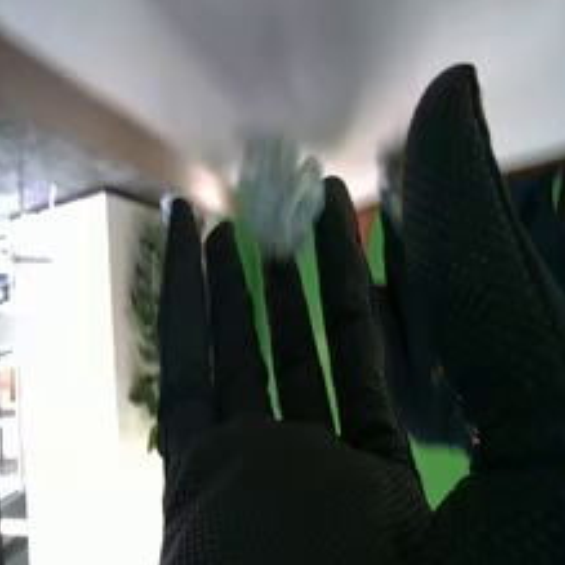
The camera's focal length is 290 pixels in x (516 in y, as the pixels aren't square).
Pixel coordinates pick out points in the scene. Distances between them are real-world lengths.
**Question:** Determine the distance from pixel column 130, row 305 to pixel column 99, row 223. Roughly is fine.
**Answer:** approx 42 cm

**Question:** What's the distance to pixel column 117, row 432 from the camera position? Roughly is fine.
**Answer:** Close to 230 cm.

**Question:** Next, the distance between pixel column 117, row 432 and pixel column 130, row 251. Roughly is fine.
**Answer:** About 81 cm.

